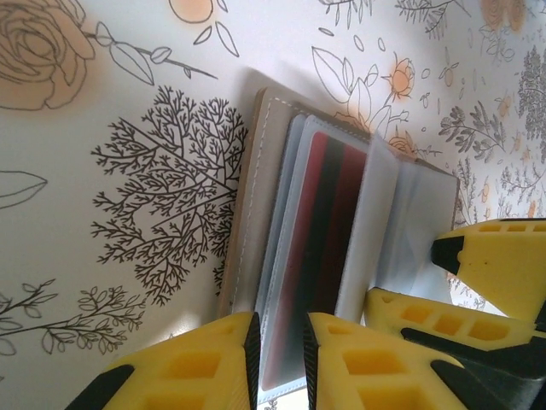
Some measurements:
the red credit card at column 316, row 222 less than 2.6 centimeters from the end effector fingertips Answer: No.
